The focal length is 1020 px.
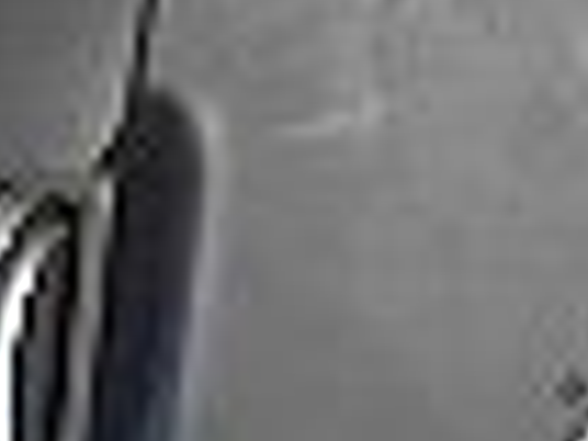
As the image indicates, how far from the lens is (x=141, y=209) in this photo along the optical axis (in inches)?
15.84

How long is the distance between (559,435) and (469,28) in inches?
6.26

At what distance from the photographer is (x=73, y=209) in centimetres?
38.4

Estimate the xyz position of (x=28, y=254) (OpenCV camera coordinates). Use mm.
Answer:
(-95, 12, 356)

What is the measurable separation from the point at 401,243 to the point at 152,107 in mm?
116

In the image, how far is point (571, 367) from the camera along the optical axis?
389mm

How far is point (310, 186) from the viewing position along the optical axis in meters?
0.413

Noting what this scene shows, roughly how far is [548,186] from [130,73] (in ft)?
0.607

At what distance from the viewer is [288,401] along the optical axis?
15.52 inches

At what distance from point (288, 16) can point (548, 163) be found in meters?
0.117

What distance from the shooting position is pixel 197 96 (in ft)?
1.398

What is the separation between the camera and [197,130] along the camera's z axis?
422 mm

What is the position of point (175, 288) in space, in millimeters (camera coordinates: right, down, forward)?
(-47, 27, 405)

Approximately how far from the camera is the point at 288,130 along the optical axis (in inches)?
16.50

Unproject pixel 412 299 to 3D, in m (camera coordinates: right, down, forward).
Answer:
(0.043, 0.030, 0.400)

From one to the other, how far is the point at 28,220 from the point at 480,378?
176 millimetres

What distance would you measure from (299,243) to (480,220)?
0.222ft

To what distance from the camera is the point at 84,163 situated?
0.456 meters
